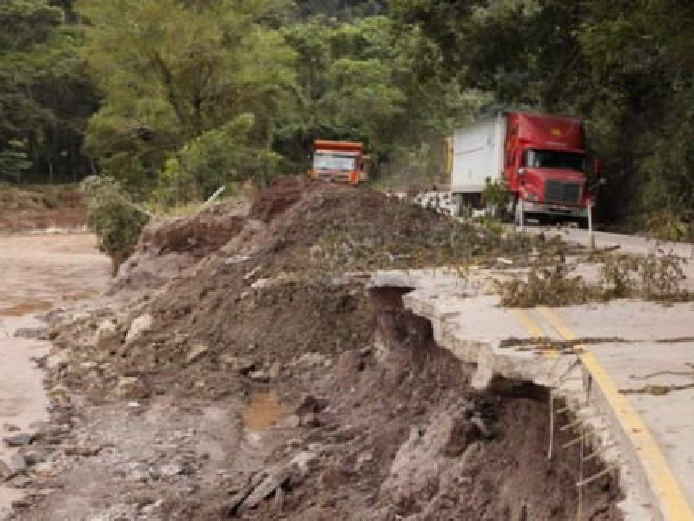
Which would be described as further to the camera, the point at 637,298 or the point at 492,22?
the point at 492,22

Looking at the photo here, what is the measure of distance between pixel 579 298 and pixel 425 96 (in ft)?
201

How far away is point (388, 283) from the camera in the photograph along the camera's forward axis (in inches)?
479

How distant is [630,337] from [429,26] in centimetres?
2116

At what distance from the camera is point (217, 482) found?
10012mm

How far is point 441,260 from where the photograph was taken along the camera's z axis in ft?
46.1

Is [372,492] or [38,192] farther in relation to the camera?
[38,192]

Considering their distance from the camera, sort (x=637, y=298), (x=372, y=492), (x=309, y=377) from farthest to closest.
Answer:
(x=309, y=377) → (x=637, y=298) → (x=372, y=492)

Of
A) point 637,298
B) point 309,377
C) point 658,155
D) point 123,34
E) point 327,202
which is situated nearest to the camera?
point 637,298

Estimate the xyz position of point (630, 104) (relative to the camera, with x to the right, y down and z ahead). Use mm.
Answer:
(9019, -4969, 31150)

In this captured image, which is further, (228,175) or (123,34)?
(123,34)

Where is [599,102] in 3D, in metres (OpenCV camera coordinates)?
(8.03, -5.03, 31.26)

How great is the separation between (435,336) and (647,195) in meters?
19.4

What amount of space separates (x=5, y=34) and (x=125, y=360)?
63802mm

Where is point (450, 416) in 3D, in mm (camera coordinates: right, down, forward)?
(847, 1283, 8088)

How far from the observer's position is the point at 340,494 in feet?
27.8

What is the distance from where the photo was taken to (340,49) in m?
70.4

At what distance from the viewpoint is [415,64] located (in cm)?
3001

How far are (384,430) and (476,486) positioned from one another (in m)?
2.93

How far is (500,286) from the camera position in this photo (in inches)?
423

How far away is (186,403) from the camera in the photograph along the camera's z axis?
13274 mm

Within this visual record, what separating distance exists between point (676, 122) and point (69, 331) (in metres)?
17.2

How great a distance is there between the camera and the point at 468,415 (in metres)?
7.75
